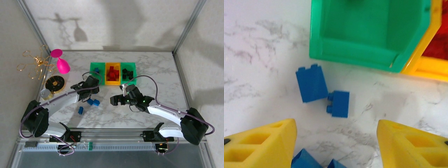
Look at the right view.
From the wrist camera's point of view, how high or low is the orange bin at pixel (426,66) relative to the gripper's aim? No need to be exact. 6 mm up relative to the gripper axis.
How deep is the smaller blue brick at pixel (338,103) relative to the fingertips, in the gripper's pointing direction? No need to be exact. I'd say 62 mm.
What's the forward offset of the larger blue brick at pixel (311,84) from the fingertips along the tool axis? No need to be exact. I'd say 72 mm.
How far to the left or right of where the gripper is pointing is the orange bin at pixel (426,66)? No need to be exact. That's 114 mm to the right.
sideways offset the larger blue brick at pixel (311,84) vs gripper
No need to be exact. Roughly 31 mm to the left for the larger blue brick at pixel (311,84).
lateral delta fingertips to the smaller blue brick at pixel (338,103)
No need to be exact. Just about 2 mm to the right.
